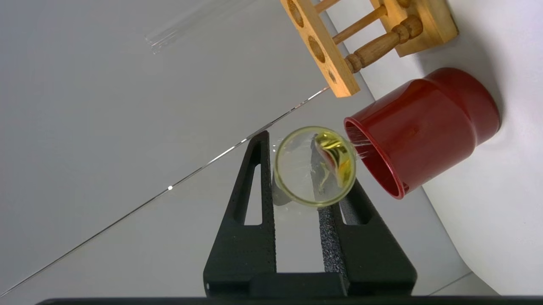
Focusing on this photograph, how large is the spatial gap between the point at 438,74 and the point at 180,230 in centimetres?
40.8

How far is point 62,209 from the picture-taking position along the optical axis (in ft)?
1.423

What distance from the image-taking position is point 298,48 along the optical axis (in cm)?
40.0

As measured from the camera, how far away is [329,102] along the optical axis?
418 mm

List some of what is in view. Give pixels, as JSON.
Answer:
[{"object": "tube", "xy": [313, 166]}]

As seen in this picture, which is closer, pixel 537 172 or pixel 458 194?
pixel 537 172

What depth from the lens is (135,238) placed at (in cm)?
44.7

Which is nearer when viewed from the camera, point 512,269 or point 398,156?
point 398,156

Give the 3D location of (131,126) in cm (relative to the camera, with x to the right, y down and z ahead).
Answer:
(-20.6, -3.5, 40.9)

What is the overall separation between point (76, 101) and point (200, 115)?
0.182 metres

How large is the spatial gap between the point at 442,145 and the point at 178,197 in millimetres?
367

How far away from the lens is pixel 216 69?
398mm

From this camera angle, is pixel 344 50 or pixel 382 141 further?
pixel 344 50

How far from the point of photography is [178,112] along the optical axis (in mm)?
407

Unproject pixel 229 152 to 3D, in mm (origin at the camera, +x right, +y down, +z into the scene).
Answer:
(-61, 3, 423)

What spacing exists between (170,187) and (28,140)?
22.0 centimetres

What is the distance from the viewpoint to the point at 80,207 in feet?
1.424

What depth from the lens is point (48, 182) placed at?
16.66 inches
